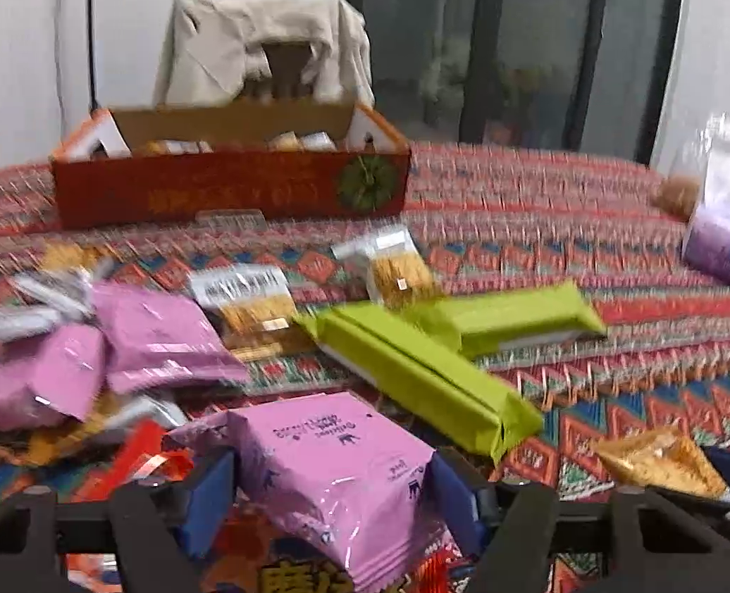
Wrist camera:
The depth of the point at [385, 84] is 210 centimetres.
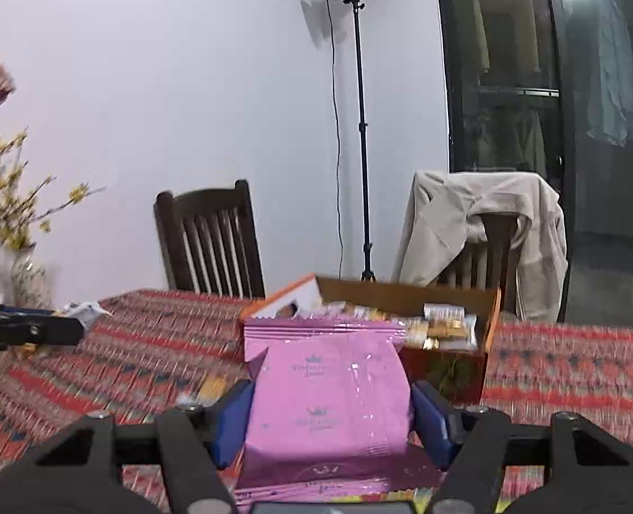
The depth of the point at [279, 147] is 155 centimetres.
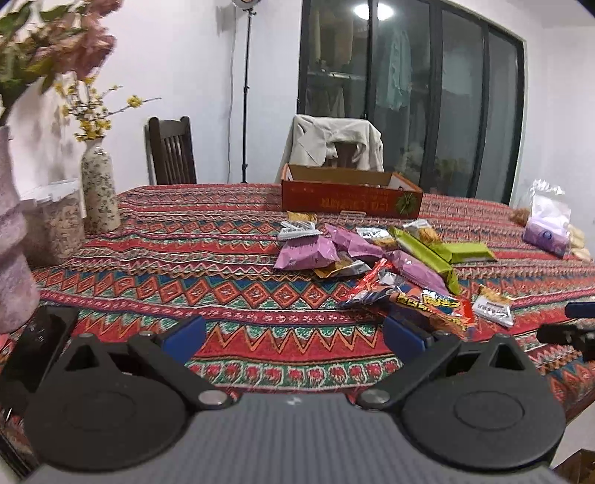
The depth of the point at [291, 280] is 36 centimetres.
